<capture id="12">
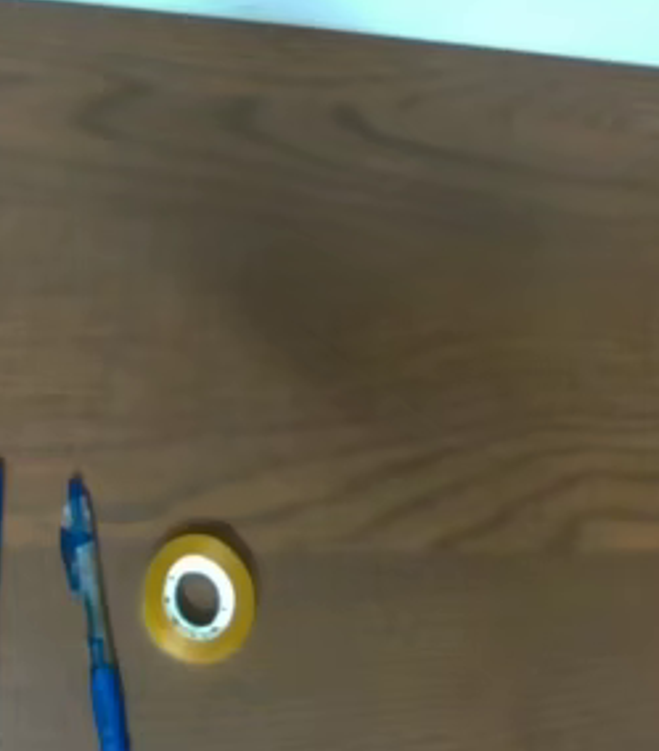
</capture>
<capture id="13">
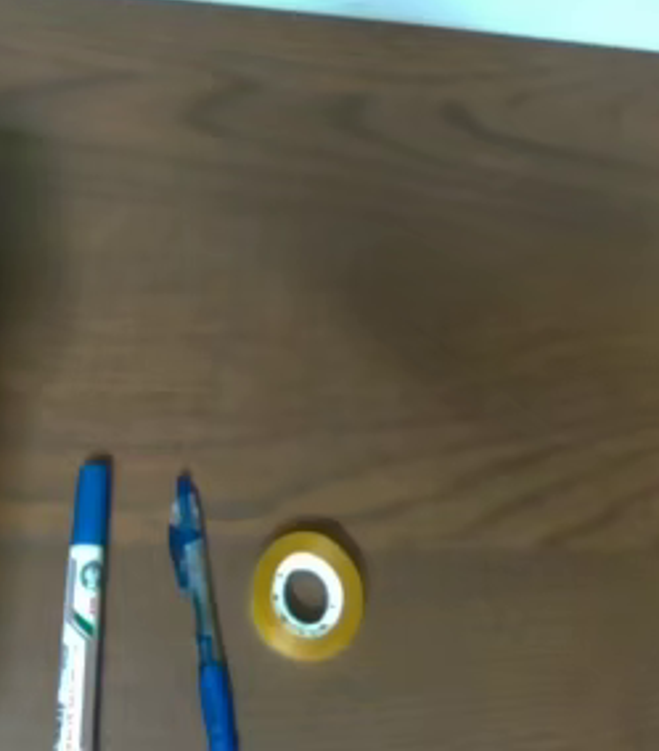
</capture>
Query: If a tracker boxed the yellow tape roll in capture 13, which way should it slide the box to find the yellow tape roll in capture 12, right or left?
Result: left
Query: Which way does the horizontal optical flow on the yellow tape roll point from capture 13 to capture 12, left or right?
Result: left
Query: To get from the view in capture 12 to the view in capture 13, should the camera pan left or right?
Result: left
